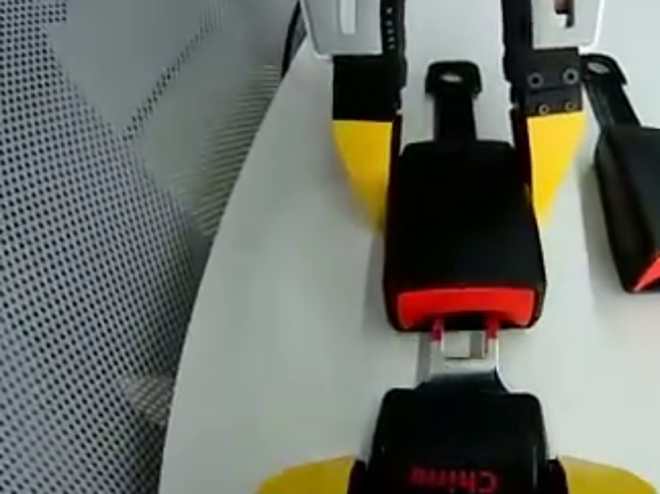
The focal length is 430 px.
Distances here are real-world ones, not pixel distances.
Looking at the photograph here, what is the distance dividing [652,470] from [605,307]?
63mm

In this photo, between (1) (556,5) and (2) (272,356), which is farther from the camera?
(2) (272,356)

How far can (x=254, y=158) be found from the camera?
0.699ft

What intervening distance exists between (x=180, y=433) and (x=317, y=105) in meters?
0.172

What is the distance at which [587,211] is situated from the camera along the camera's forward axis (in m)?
0.156

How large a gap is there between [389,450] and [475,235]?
0.070m

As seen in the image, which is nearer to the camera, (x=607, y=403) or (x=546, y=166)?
(x=607, y=403)

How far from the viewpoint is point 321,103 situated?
8.96 inches

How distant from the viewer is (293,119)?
225mm

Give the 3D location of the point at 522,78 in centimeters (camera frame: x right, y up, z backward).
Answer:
(6.0, 5.8, -12.6)

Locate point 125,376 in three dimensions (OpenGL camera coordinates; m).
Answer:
(-0.090, -0.051, -0.165)

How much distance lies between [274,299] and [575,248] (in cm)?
11.9

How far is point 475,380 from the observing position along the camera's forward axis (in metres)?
0.121

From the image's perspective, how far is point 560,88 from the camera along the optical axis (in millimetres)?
125

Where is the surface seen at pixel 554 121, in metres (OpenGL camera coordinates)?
(0.075, 0.046, -0.131)

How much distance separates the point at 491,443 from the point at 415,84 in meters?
0.186

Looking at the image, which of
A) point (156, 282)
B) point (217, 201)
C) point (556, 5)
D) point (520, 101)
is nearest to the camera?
point (556, 5)

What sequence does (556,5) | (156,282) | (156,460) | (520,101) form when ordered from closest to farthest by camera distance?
1. (556,5)
2. (520,101)
3. (156,460)
4. (156,282)

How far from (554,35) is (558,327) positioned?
0.101 metres

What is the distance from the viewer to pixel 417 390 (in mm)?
121

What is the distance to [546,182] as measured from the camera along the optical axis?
0.143 m

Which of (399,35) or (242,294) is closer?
(399,35)

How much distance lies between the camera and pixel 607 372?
0.120 m
